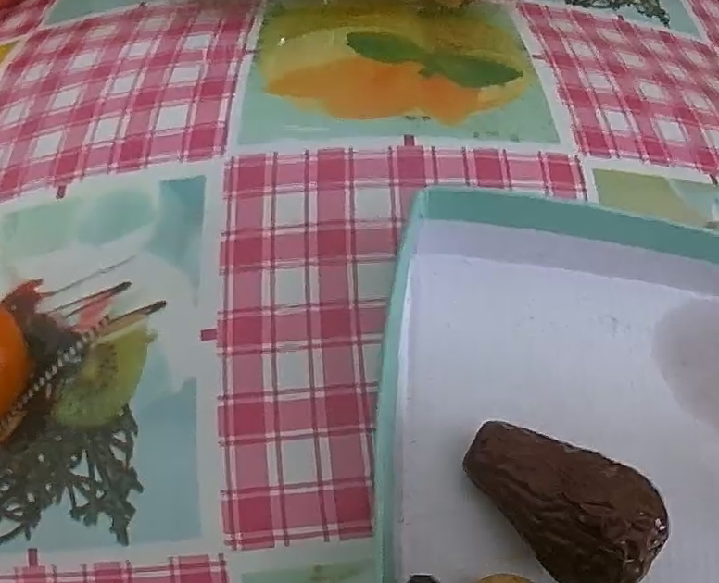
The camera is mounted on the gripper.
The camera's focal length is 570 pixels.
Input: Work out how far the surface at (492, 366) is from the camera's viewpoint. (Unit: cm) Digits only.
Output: 15.7
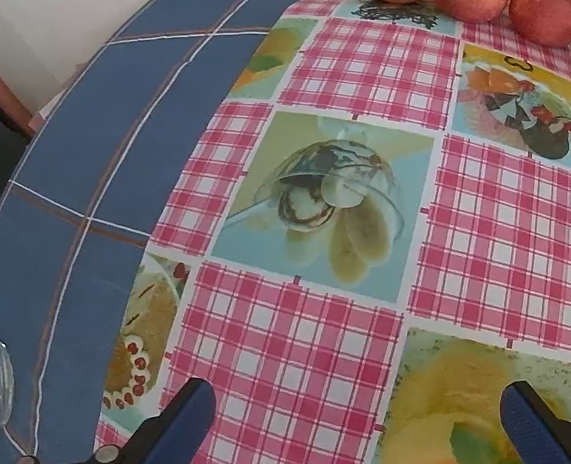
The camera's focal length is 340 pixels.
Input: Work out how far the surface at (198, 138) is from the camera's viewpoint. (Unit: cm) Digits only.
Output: 24.9
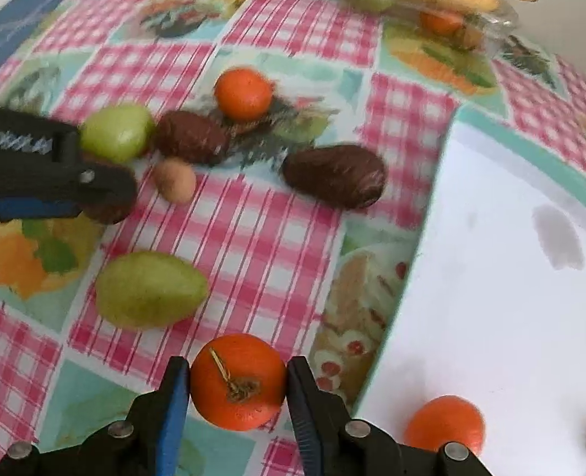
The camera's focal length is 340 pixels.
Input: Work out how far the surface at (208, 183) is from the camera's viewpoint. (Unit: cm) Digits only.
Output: 19.1
